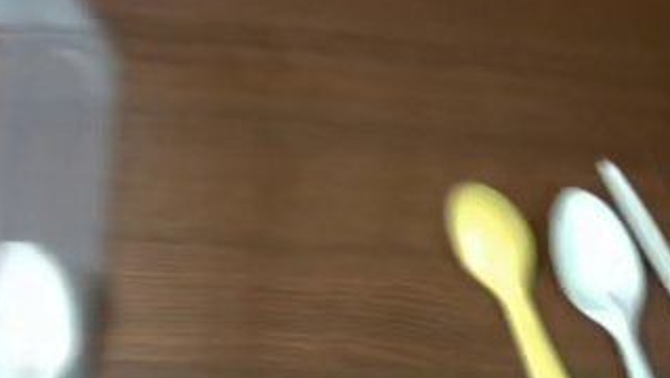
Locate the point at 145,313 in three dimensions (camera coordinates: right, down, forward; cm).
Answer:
(-7.8, 5.3, 30.1)

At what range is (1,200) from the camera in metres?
0.322

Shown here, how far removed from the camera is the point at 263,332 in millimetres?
295

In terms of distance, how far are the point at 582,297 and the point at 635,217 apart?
0.050 metres

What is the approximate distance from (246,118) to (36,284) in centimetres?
11.4

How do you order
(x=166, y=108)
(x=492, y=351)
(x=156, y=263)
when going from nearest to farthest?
(x=492, y=351) → (x=156, y=263) → (x=166, y=108)

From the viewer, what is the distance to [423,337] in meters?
0.290

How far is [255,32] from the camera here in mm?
348

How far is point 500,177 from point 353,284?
85 mm

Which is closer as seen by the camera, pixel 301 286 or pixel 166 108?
pixel 301 286

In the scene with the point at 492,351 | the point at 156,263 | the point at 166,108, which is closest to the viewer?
the point at 492,351

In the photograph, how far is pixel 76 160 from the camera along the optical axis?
1.074ft

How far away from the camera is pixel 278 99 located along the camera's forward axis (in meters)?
0.334

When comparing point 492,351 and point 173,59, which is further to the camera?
point 173,59

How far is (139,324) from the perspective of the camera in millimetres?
299

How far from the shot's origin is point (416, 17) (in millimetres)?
348

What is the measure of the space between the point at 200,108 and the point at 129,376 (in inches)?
4.89

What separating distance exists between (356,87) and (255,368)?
13.9 cm

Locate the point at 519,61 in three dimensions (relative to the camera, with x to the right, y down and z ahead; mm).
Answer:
(92, -63, 336)

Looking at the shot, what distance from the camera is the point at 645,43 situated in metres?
0.337

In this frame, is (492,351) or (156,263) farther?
(156,263)

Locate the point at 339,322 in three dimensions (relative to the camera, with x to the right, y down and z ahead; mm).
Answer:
(3, 58, 294)

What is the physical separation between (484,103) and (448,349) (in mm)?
121
